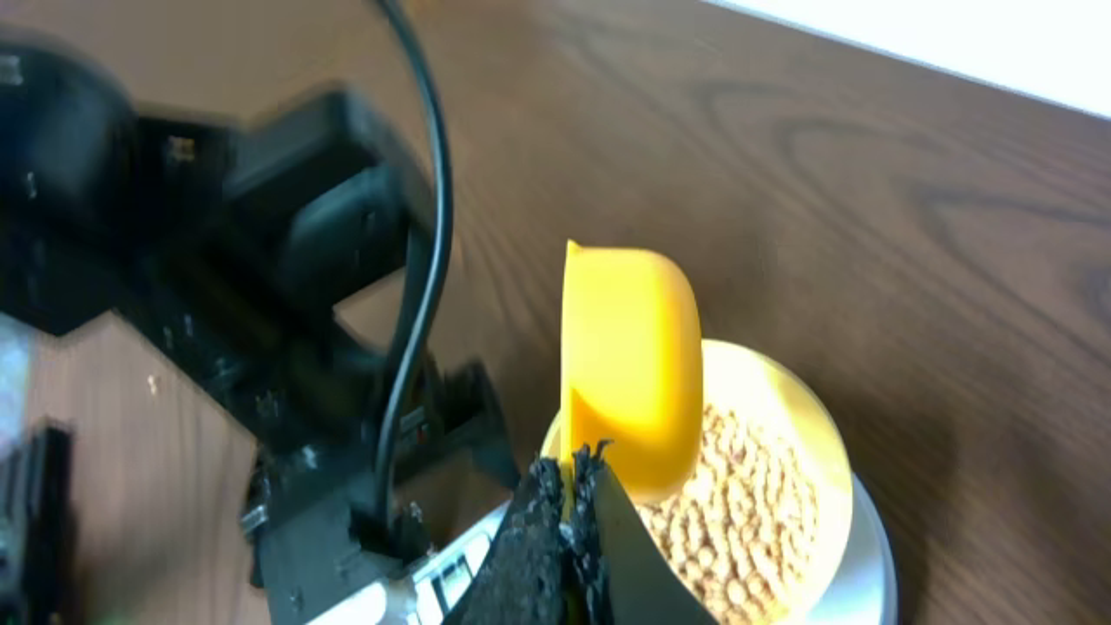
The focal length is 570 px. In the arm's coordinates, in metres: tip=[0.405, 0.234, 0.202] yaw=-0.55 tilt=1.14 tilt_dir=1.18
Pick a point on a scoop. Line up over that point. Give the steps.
Scoop: at (634, 375)
Spot straight below the gripper: below the image
Offset right in the image: about 0.017 m
Offset up in the image: about 0.024 m
Image right, in the arm's axes = (cos(yaw), sin(yaw)) = (cos(-0.55), sin(-0.55)) = (0.853, -0.523)
Image up, in the arm's axes = (-sin(yaw), cos(yaw)) = (0.523, 0.853)
Move = offset right * image right + offset up * image up = 0.017 * (0.853, -0.523) + 0.024 * (0.523, 0.853) = (0.027, 0.012) m
New position = tip + move = (0.405, 0.234) + (0.027, 0.012) = (0.432, 0.246) m
Distance to move = sqrt(0.027^2 + 0.012^2) = 0.030 m
Lined up before moving (within 0.02 m)? 0.030 >= 0.02, so no
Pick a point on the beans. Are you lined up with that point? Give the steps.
Beans: at (747, 504)
Spot straight below the gripper: below the image
Offset right in the image: about 0.035 m
Offset up in the image: about 0.052 m
Image right, in the arm's axes = (cos(yaw), sin(yaw)) = (cos(-0.55), sin(-0.55)) = (0.853, -0.523)
Image up, in the arm's axes = (-sin(yaw), cos(yaw)) = (0.523, 0.853)
Move = offset right * image right + offset up * image up = 0.035 * (0.853, -0.523) + 0.052 * (0.523, 0.853) = (0.057, 0.026) m
New position = tip + move = (0.405, 0.234) + (0.057, 0.026) = (0.462, 0.260) m
Distance to move = sqrt(0.057^2 + 0.026^2) = 0.063 m
Lined up (within 0.02 m)? 0.063 >= 0.02, so no
